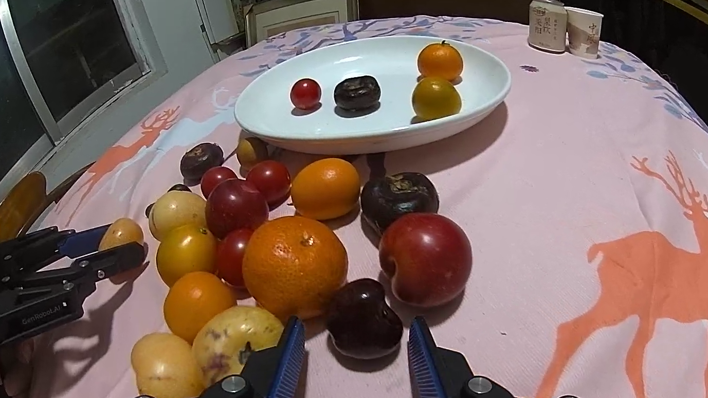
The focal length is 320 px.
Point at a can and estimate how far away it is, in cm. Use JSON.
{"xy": [547, 14], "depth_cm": 32.2}
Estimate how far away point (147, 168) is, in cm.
26.7
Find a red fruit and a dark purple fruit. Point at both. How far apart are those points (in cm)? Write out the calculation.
Red fruit: at (424, 250), depth ≈ 11.9 cm
Dark purple fruit: at (364, 327), depth ≈ 11.5 cm
Difference across the image ≈ 3.6 cm
Depth difference = 11.9 - 11.5 = 0.4 cm
Total distance = sqrt(difference across the image^2 + depth difference^2) = sqrt(3.6^2 + 0.4^2) = 3.6 cm
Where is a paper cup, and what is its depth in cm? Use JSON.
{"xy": [584, 23], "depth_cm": 30.6}
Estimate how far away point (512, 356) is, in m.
0.116
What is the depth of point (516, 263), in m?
0.146
